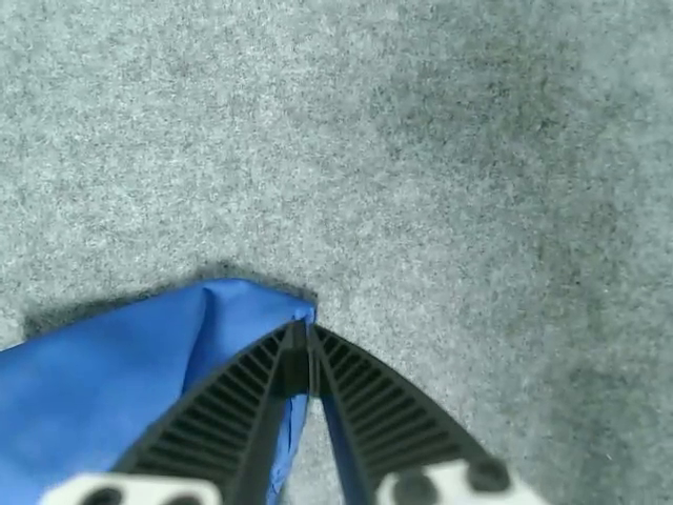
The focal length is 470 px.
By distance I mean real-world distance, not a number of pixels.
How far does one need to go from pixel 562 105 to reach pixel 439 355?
133 millimetres

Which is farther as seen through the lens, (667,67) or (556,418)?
(556,418)

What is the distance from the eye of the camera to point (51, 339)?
22.3 centimetres

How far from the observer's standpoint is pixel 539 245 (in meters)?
0.231

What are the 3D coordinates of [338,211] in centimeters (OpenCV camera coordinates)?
(0.2, -2.1, 23.6)

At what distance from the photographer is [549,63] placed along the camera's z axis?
0.725 ft

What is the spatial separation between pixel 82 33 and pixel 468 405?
26.9cm

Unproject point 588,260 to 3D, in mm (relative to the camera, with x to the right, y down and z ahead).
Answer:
(122, 3, 231)

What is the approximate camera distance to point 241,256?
24.3 cm

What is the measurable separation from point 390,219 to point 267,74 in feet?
0.303

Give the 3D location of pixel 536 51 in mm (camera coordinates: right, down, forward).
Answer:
(93, -94, 221)

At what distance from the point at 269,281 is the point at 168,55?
4.79 inches

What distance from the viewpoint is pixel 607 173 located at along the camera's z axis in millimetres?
225

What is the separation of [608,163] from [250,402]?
0.680 feet

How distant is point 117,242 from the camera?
24.7 cm

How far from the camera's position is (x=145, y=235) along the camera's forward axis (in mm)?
246

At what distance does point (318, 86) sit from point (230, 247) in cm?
9.0

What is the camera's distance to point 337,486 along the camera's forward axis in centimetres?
25.5

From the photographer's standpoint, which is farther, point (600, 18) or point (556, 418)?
point (556, 418)

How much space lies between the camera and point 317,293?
9.51 inches
